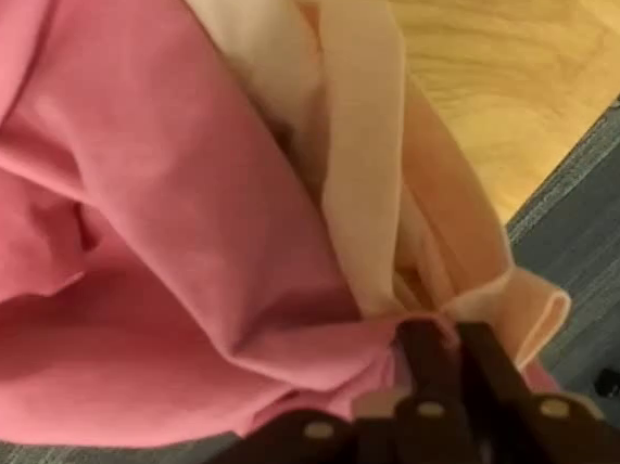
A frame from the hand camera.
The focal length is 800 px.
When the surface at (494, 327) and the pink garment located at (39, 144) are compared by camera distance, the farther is the pink garment located at (39, 144).
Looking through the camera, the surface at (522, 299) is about 16.5 cm away.
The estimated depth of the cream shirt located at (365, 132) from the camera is 17.5 cm.
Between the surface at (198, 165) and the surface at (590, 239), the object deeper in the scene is the surface at (590, 239).
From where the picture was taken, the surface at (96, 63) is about 18.1 cm away.
